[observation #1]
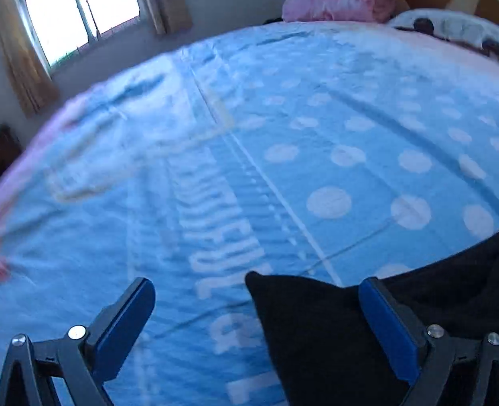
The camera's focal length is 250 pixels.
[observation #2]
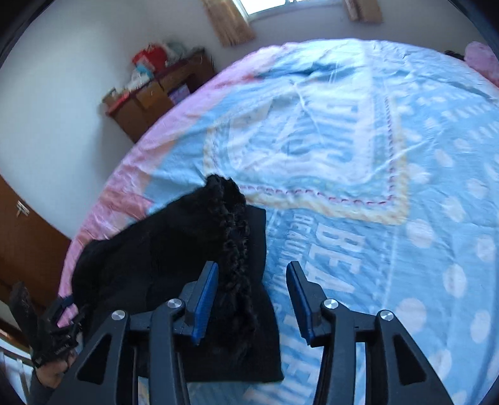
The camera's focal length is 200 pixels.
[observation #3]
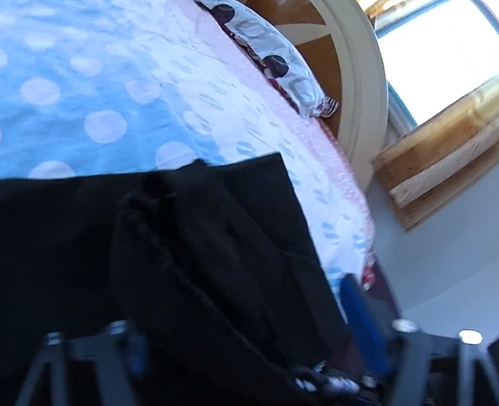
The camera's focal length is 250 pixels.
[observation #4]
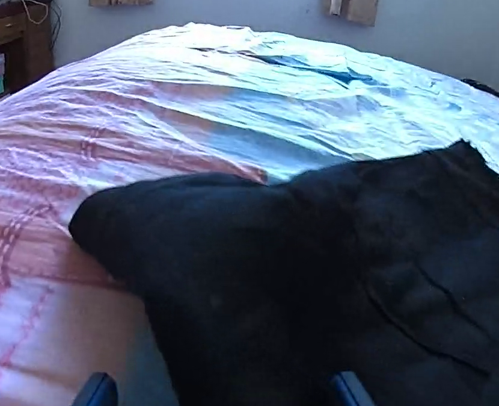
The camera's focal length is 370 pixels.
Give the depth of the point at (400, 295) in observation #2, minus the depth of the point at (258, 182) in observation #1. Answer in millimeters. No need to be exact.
-96
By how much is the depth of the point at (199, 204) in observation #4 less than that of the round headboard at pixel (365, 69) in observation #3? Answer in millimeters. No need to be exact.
671
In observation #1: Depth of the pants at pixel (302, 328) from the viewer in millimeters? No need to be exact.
92
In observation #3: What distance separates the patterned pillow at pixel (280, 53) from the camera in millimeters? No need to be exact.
641
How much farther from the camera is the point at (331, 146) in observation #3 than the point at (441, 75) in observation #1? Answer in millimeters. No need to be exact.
450
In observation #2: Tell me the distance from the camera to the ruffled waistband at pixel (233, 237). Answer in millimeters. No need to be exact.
153
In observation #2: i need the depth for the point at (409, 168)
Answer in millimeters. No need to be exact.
155
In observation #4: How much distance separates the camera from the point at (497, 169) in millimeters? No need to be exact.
427
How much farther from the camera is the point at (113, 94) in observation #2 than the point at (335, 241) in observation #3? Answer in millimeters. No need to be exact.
1099
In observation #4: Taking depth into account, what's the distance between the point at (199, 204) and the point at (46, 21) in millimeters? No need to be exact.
2309
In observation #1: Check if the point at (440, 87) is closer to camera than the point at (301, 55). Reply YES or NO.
YES.
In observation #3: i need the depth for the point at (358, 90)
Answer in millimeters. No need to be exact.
846
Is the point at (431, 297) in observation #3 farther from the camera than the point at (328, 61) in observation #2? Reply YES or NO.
YES.
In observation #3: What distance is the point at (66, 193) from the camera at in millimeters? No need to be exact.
97
